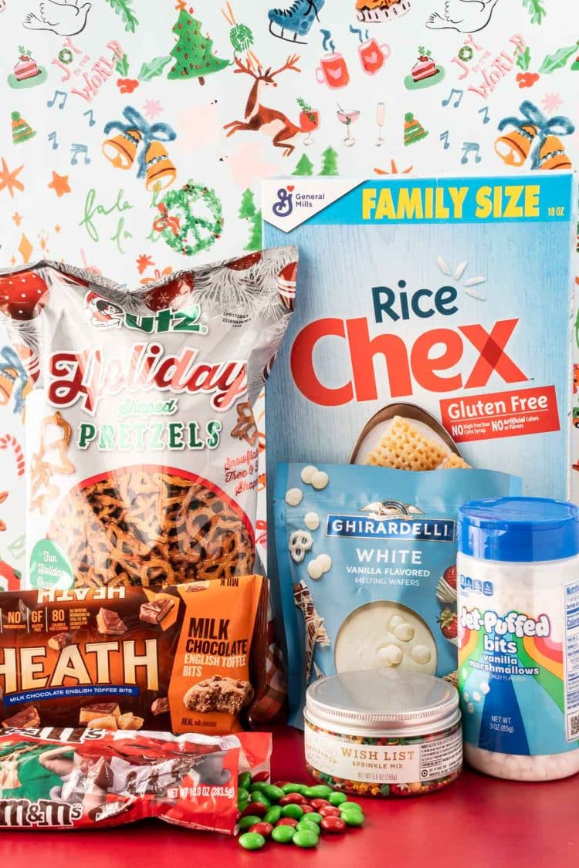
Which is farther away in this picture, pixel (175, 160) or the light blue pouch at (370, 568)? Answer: pixel (175, 160)
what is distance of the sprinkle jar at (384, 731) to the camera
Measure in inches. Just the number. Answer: 29.2
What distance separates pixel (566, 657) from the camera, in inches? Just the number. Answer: 30.0
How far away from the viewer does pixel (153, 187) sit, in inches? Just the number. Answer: 40.0
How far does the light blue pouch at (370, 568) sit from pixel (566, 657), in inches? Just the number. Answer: 5.4
